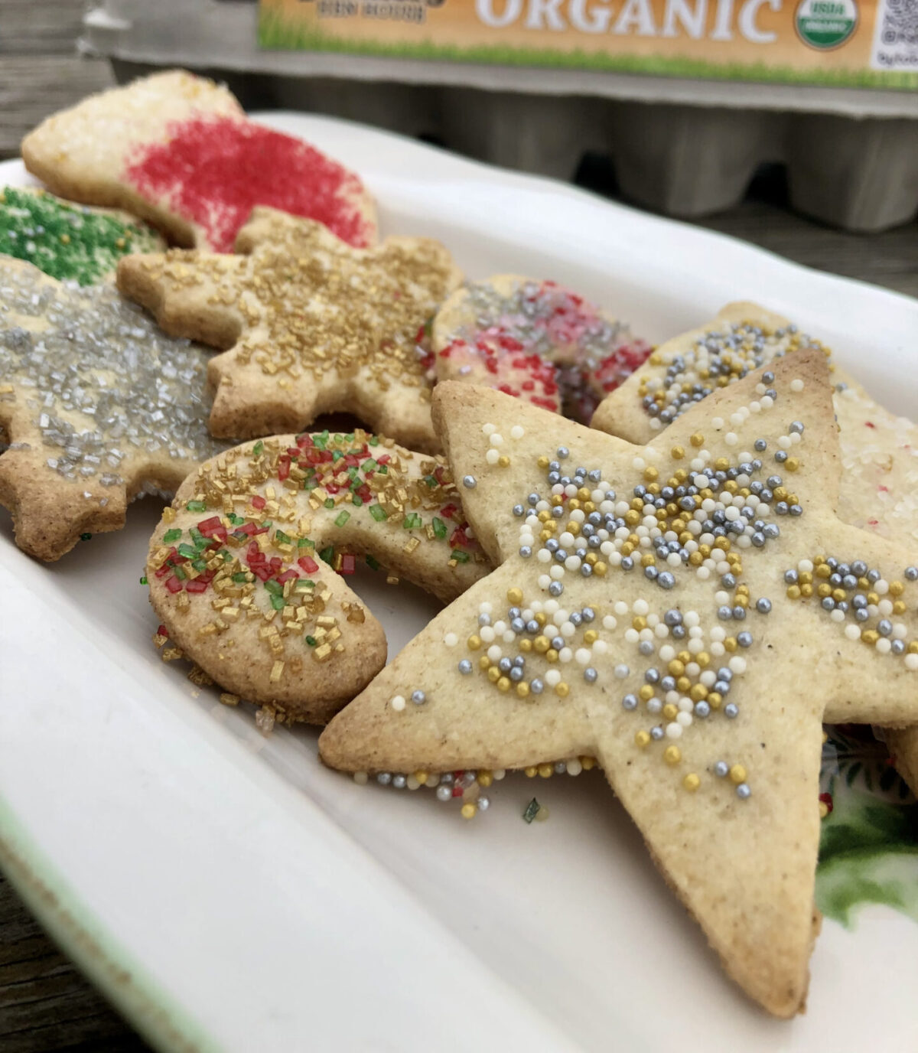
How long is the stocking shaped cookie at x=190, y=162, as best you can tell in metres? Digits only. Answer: 0.07
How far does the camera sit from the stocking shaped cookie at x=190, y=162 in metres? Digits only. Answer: 0.27
